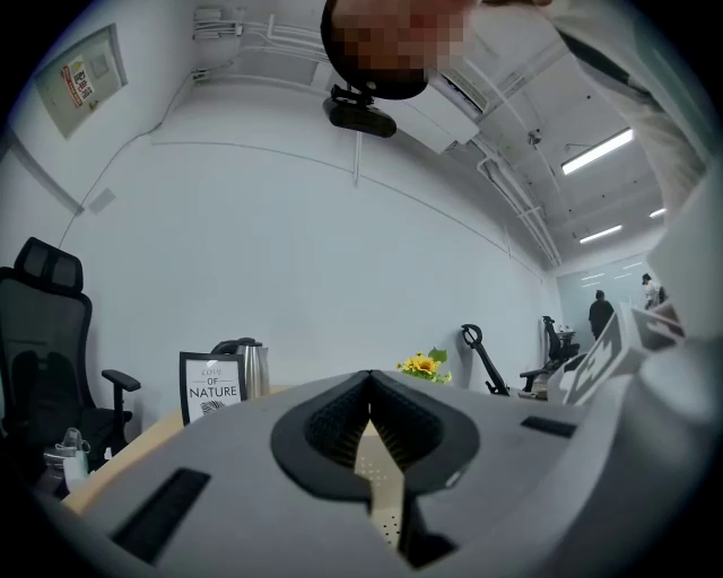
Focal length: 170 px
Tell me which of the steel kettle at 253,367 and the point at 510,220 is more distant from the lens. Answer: The point at 510,220.
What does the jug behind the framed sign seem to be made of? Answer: It seems to be made of shiny metal, with black plastic on top.
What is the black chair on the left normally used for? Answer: It is normally used for sitting on, usually at a desk.
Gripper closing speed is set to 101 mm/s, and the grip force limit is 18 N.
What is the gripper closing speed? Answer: The gripper closing speed is set to 101 mm/s.
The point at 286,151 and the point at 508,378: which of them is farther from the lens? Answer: The point at 508,378.
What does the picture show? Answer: A fisheye view past a black gripper in a white-walled office, with a desk holding a framed sign and yellow flowers, office chairs, and people in the background.
